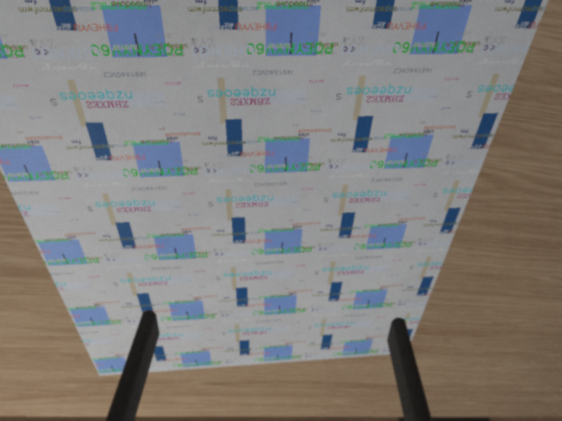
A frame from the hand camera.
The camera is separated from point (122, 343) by 0.284m.
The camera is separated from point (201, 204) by 0.214m.
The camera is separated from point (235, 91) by 0.177m.
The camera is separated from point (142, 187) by 0.204m.
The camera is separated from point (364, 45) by 0.169m.
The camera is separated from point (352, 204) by 0.223m.
